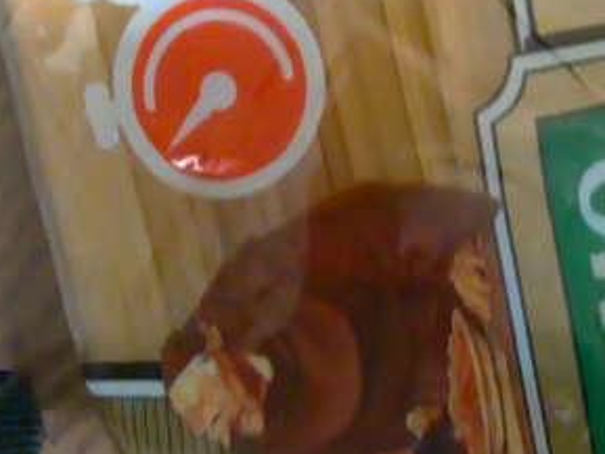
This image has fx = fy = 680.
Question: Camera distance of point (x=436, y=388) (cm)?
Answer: 6.5

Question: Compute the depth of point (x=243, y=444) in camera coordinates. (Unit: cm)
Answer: 6.9

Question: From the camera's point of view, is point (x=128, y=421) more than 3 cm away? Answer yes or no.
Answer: yes

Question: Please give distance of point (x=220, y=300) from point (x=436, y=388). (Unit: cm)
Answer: 2.2

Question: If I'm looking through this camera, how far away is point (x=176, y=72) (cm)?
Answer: 6.6

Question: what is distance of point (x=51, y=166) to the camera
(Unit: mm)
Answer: 73

